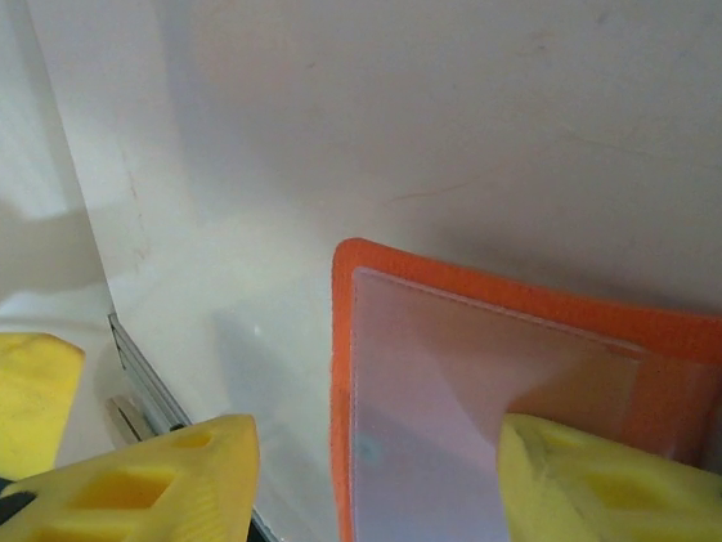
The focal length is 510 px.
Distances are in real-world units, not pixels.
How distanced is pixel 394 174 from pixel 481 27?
4.2cm

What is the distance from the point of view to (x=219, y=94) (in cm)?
18.9

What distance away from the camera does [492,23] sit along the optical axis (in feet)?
0.297

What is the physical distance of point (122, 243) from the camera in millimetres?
420

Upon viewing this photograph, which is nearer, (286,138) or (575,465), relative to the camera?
(575,465)

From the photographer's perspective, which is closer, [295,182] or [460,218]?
[460,218]

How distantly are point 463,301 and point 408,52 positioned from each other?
56 mm

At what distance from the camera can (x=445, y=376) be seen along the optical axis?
0.105 metres

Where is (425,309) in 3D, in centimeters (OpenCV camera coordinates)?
(1.3, 0.8, 10.4)

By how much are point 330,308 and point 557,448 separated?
0.341 feet

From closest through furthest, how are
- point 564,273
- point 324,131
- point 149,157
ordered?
point 564,273
point 324,131
point 149,157

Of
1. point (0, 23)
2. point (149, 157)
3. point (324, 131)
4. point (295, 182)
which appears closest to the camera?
point (324, 131)

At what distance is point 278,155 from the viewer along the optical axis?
16.8 cm

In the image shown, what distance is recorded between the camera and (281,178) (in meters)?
0.171

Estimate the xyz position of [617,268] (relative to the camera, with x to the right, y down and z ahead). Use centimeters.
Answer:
(4.4, 0.0, 8.6)

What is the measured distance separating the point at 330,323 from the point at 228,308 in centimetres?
9.8

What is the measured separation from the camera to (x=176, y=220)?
0.280 m

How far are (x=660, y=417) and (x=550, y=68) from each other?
0.060 metres

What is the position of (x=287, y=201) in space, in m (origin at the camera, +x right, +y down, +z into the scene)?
(-0.025, -0.024, 0.173)

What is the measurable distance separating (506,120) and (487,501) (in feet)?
0.264

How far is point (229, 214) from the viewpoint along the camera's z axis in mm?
217

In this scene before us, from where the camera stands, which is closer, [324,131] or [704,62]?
[704,62]

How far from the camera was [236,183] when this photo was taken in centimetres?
20.2
